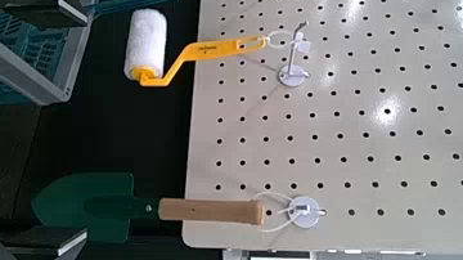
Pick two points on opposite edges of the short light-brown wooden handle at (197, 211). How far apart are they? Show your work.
Actual size ≈ 8.9 cm
Edge pixels: (158, 210), (264, 213)
Size in the image = √((264 - 158)² + (213 - 210)²) = 106 px
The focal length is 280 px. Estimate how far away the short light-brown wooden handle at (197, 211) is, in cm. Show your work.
Distance from the camera = focal length · actual size / size in the image = 280 · 8.9 / 106 = 23.5 cm
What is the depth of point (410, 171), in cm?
29.8
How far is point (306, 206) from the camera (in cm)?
30.0
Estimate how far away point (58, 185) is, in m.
0.26
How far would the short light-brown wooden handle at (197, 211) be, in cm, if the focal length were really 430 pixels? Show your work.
Distance from the camera = focal length · actual size / size in the image = 430 · 8.9 / 106 = 36.1 cm
